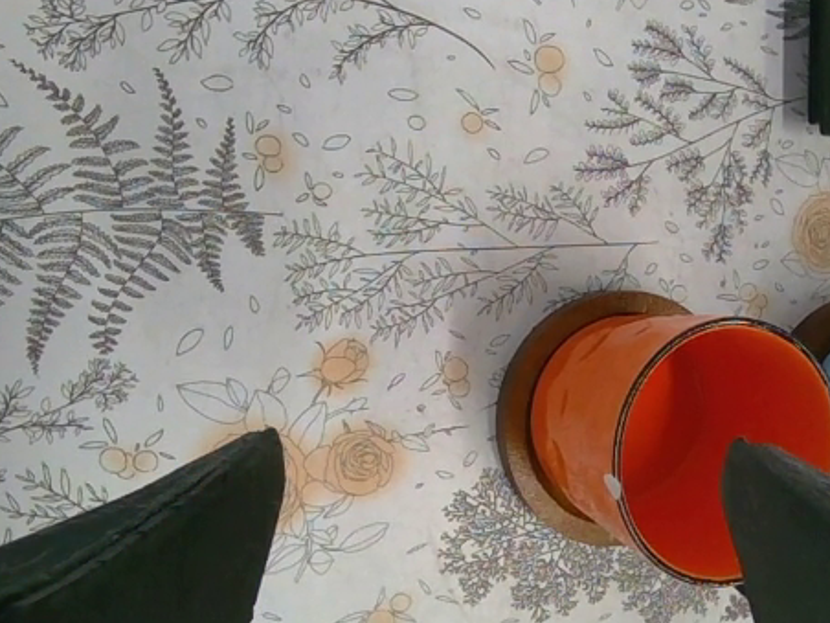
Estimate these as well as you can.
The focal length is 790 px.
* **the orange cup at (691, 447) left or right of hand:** Right
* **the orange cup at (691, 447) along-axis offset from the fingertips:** 4.2 in
